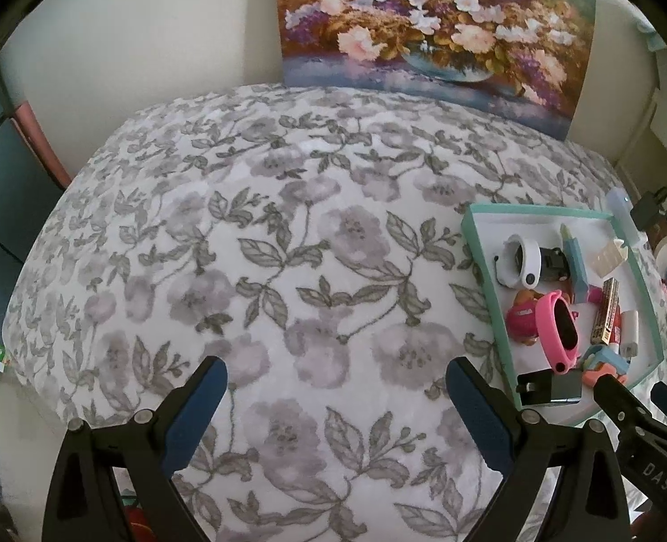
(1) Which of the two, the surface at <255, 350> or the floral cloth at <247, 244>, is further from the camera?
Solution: floral cloth at <247, 244>
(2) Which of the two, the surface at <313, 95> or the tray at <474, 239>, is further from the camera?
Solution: surface at <313, 95>
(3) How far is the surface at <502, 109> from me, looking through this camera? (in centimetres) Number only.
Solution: 38.1
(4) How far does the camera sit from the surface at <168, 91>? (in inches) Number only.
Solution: 20.6
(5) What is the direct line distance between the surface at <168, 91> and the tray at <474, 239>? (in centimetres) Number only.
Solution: 79.7
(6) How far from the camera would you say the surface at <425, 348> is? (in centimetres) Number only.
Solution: 21.0
